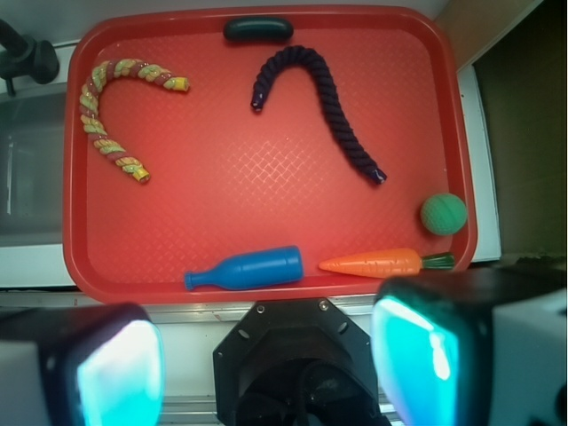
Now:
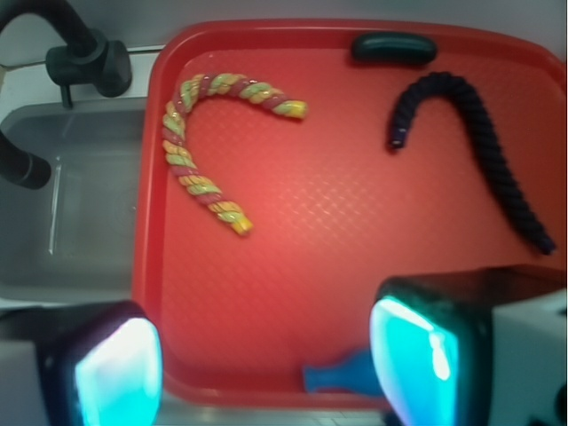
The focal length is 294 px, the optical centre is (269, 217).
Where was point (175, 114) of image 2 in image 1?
[88, 94]
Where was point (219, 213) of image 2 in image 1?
[123, 166]
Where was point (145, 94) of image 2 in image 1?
[66, 80]
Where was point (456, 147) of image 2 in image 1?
[307, 105]
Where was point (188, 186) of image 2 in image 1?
[100, 148]
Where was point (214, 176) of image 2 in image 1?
[121, 139]
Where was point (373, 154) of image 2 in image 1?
[241, 115]
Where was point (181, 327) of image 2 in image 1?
[101, 254]
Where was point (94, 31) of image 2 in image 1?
[26, 35]
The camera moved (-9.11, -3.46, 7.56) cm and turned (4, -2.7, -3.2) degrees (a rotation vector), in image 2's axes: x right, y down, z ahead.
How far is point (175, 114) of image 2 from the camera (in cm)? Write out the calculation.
In image 1: (88, 94)
Lens distortion: too large to triangulate
Depth ≈ 23.0 cm
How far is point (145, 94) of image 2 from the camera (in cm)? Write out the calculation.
In image 1: (66, 80)
Lens distortion: too large to triangulate
Depth ≈ 25.8 cm
